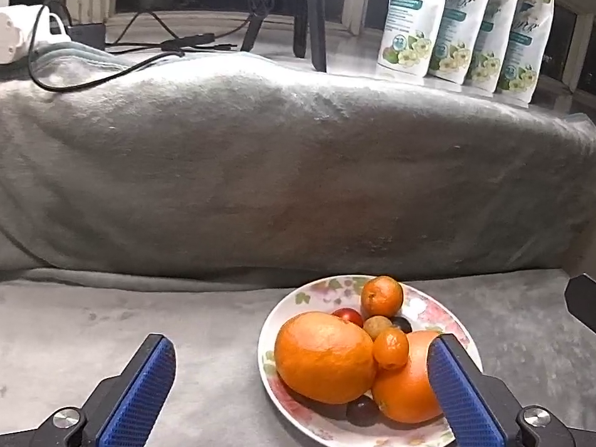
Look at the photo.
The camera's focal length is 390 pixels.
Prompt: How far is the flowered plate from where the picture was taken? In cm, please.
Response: around 23.2 centimeters

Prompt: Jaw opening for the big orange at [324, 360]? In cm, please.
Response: around 6.8 centimeters

